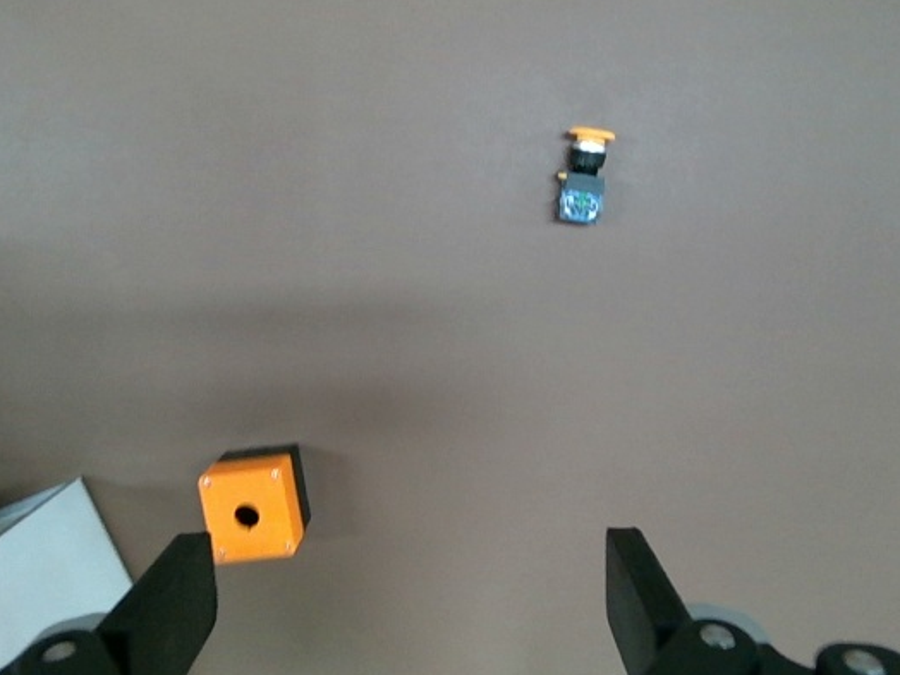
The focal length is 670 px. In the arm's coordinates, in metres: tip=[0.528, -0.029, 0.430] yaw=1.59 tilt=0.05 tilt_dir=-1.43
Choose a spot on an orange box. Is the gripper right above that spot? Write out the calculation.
Orange box: pixel (253, 495)
Going straight down, the gripper lands at: (459, 307)
Offset right in the picture ≈ -0.176 m
Offset up in the picture ≈ -0.152 m
Picture right, in the arm's axes = (cos(yaw), sin(yaw)) = (cos(1.59), sin(1.59)) = (-0.019, 1.000)
Picture up, in the arm's axes = (-sin(yaw), cos(yaw)) = (-1.000, -0.019)
Move = offset right × picture right + offset up × picture up = -0.176 × (-0.019, 1.000) + (-0.152) × (-1.000, -0.019) = (0.155, -0.173) m
Target = tip + move = (0.528, -0.029) + (0.155, -0.173) = (0.683, -0.202) m
Length of the move = √(0.155² + (-0.173)²) = 0.232 m
Lined up (within 0.02 m)? 0.232 ≥ 0.02, so no
